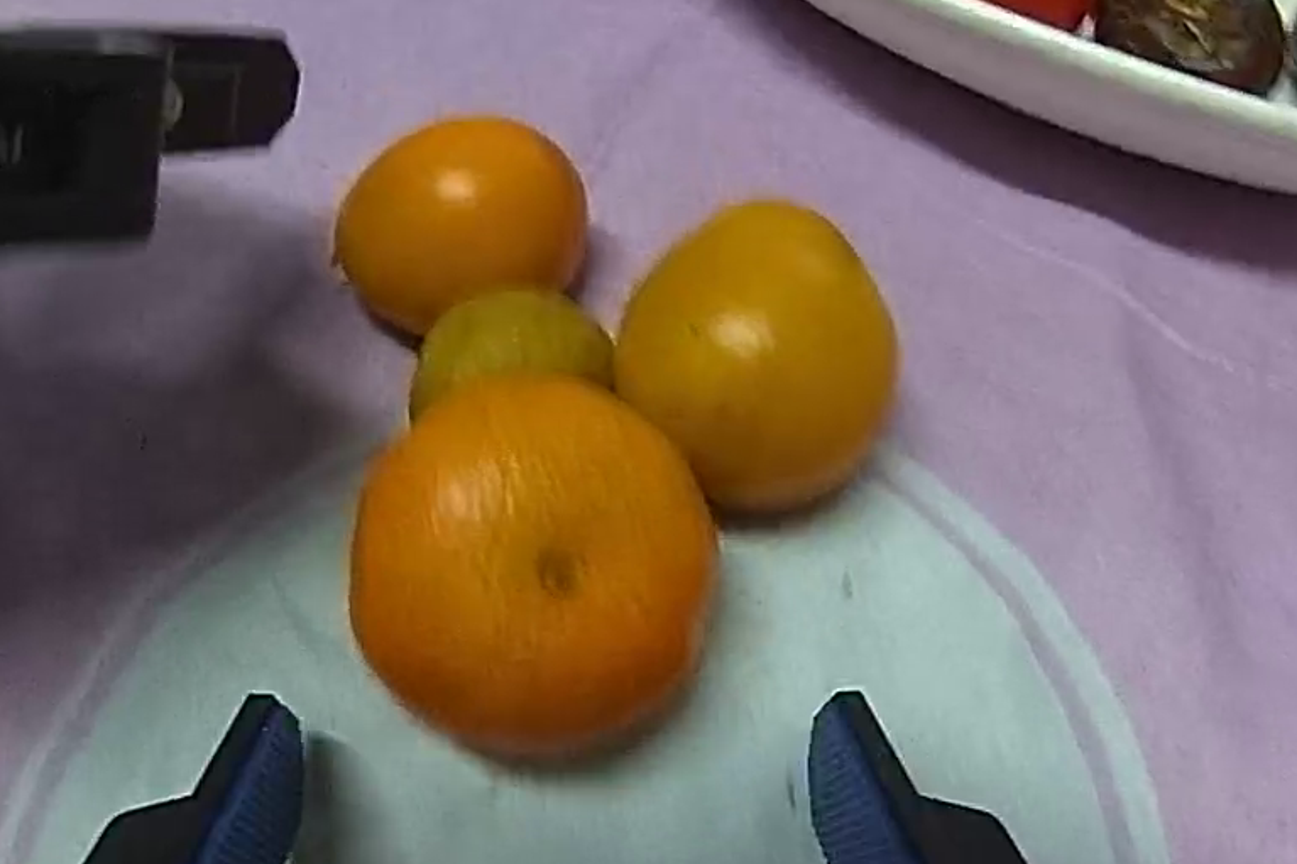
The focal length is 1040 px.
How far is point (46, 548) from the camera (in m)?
0.152
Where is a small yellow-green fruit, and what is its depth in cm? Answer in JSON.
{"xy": [513, 342], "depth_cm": 13.4}
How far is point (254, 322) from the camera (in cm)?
17.3
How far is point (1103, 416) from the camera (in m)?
0.144
